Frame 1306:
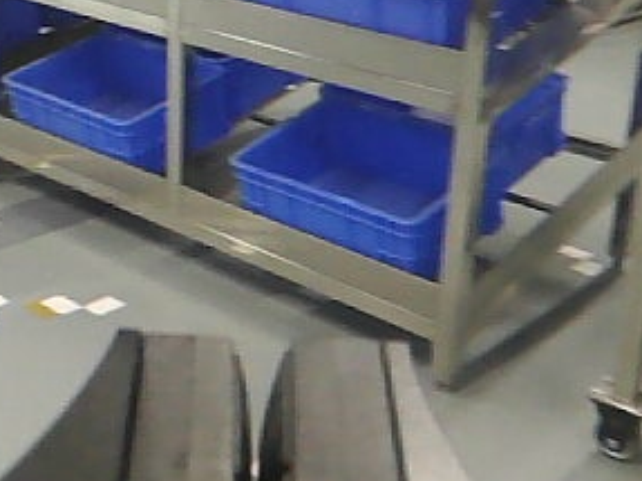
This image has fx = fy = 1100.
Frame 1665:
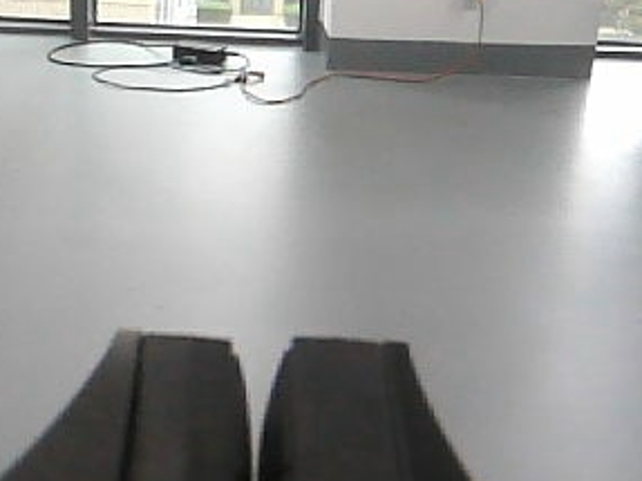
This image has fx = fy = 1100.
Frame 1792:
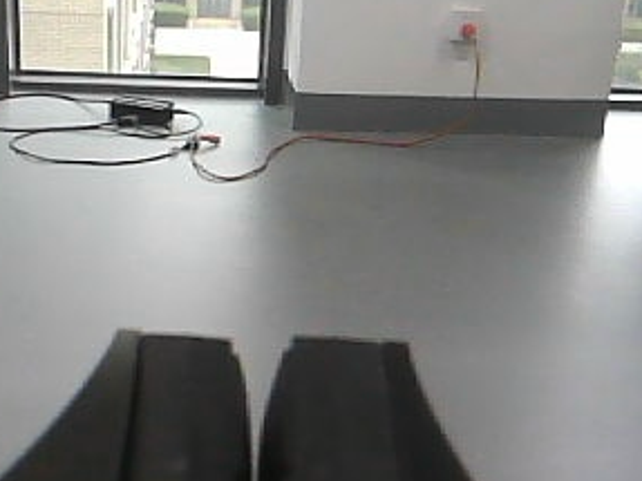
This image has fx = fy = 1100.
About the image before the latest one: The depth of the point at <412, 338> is 2.0 m.
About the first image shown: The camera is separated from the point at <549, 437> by 1.7 m.
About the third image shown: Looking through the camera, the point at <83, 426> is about 0.1 m away.
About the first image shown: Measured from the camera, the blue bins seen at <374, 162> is 2.1 m away.
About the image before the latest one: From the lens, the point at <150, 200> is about 2.5 m away.
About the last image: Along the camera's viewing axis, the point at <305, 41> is 2.9 m out.
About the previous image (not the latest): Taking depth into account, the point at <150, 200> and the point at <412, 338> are 0.8 m apart.
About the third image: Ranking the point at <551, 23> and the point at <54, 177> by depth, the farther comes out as the point at <551, 23>.
